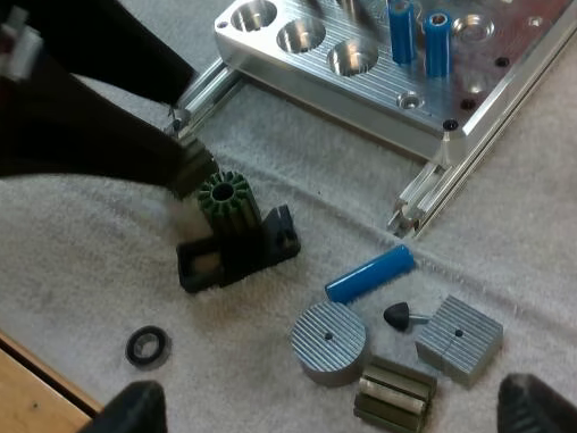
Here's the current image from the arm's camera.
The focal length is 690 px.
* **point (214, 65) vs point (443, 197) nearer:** point (443, 197)
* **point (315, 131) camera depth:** 23.5 in
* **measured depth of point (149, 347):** 19.6 in
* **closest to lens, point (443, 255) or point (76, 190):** point (443, 255)
